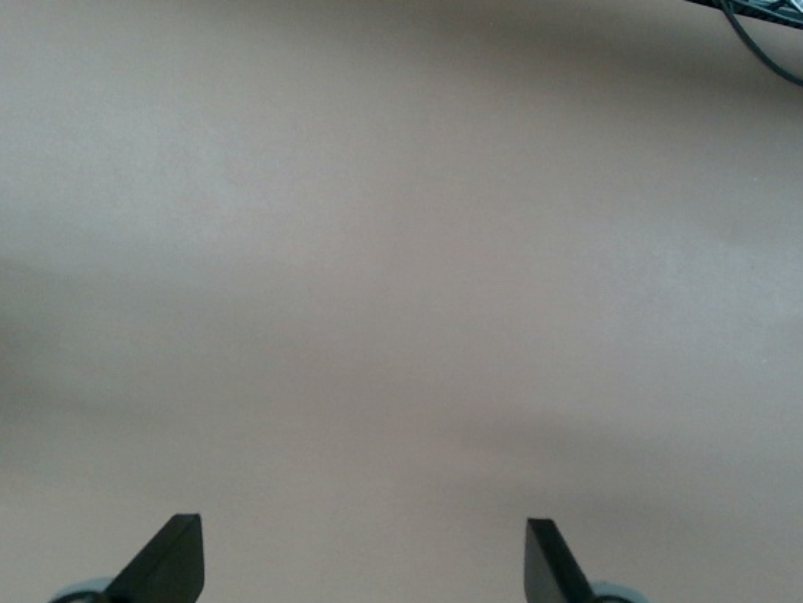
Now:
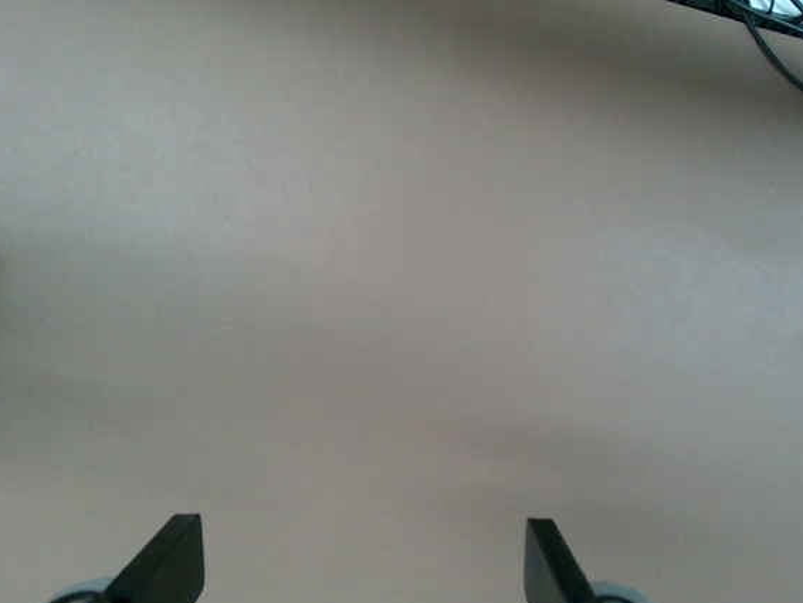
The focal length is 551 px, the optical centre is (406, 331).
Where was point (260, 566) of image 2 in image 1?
[252, 568]
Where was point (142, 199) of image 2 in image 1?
[123, 204]
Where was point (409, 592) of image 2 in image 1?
[402, 589]
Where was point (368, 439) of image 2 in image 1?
[356, 438]
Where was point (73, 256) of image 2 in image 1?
[55, 263]
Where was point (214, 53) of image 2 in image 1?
[191, 55]
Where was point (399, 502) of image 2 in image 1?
[389, 501]
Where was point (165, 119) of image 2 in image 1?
[143, 124]
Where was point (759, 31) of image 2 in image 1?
[737, 18]
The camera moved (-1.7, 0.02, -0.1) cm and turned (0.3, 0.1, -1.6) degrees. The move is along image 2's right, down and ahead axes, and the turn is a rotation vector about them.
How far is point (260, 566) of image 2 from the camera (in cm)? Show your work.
Same point in image 1: (252, 568)
Lens distortion: small
Corrected for the turn = (252, 568) rotated by (-0.3, -0.1, 1.6) degrees = (244, 567)
Disparity in x = 244 - 260 = -16 px
Pixels from centre = 244 - 406 = -162 px
Depth = (focal length * move right - pixels from centre * move ahead) / disparity = (551 * (-1.7) - (-162) * (-0.1)) / (-16) = (-936.7 - 16.2) / (-16) = -952.9 / (-16) = 59.6 cm
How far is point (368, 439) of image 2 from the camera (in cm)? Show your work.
Same point in image 1: (356, 438)
Lens distortion: small
Corrected for the turn = (356, 438) rotated by (-0.3, -0.1, 1.6) degrees = (352, 440)
Disparity in x = 352 - 368 = -16 px
Pixels from centre = 352 - 406 = -54 px
Depth = (focal length * move right - pixels from centre * move ahead) / disparity = (551 * (-1.7) - (-54) * (-0.1)) / (-16) = (-936.7 - 5.4) / (-16) = -942.1 / (-16) = 58.9 cm
